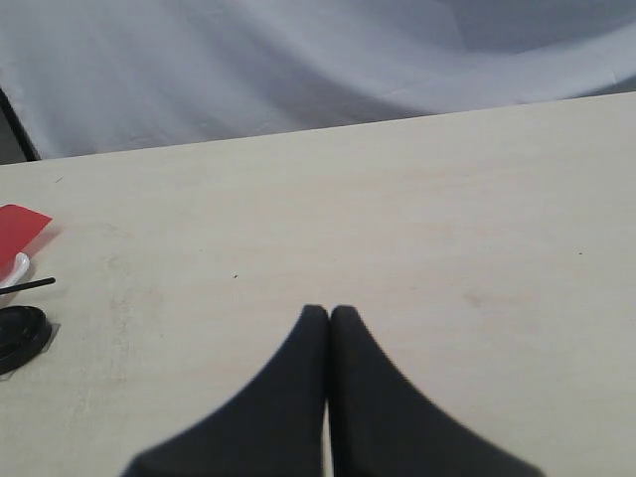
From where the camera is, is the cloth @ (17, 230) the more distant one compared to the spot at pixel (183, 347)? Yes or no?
Yes.

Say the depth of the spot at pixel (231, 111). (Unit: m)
1.210 m.

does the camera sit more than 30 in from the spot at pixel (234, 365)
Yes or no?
No.

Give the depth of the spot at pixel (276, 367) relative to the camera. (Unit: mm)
86 mm.

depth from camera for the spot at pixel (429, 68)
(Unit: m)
1.143 m.

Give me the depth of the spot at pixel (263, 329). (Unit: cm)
38.4 cm.

